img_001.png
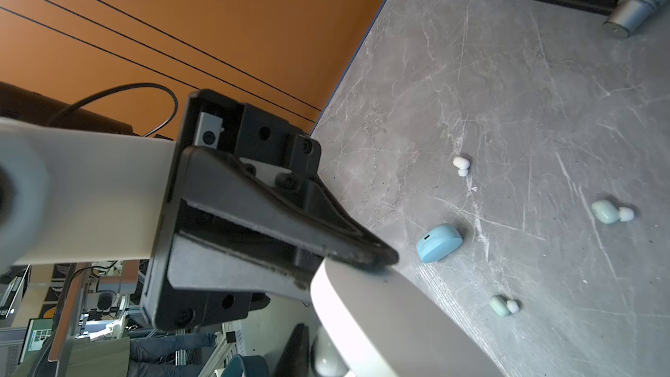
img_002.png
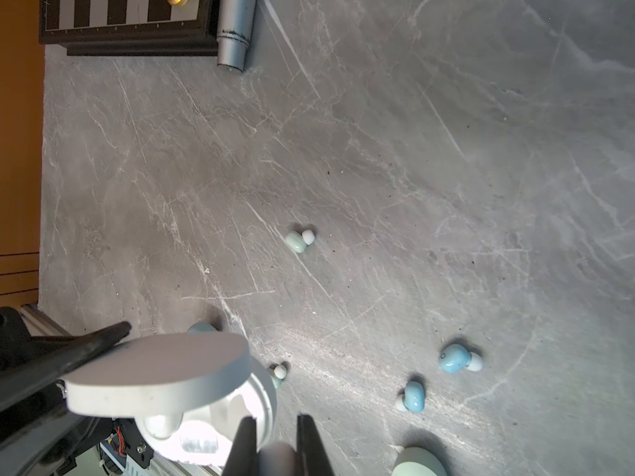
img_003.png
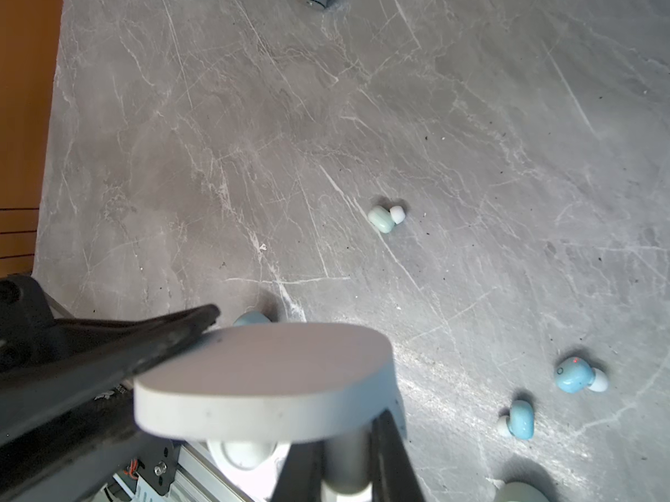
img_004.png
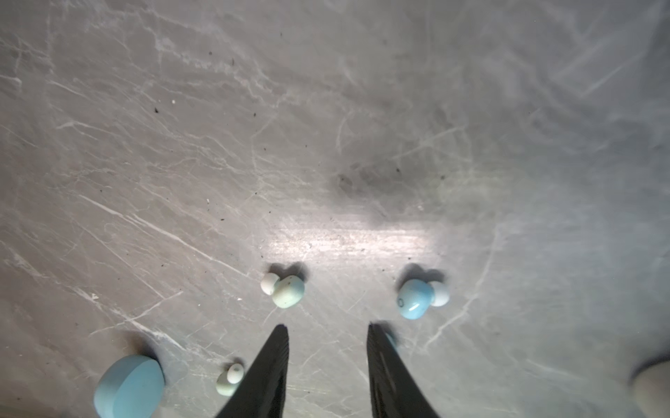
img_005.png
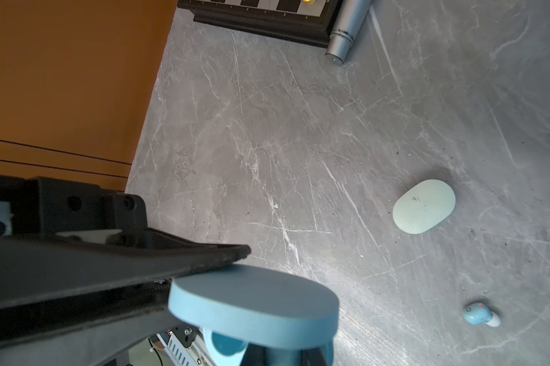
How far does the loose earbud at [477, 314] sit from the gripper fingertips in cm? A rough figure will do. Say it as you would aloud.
twenty-three centimetres

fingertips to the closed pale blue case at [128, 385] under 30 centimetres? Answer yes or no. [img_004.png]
yes

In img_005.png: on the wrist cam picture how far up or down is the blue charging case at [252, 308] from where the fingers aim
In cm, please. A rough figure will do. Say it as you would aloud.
up: three centimetres

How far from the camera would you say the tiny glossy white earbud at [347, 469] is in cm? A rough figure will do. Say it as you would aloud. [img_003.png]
eight centimetres

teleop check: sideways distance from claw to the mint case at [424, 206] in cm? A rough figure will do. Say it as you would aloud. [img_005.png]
right: fourteen centimetres

